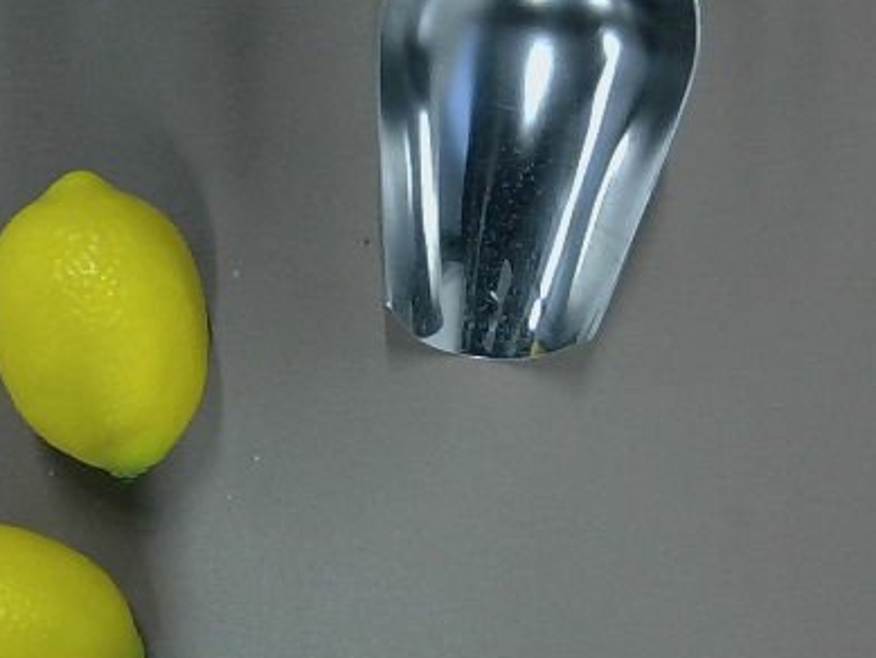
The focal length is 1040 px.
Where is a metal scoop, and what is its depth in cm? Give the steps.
Location: (539, 14)
Edge pixels: (381, 111), (681, 111)
Size in pixels = 681 − 381 = 300 px
Real size ≈ 9.4 cm
Depth = focal length × real size ÷ size in pixels = 1040 × 9.4 ÷ 300 = 32.6 cm
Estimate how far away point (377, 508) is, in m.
0.368
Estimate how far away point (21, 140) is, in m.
0.354
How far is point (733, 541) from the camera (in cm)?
37.3
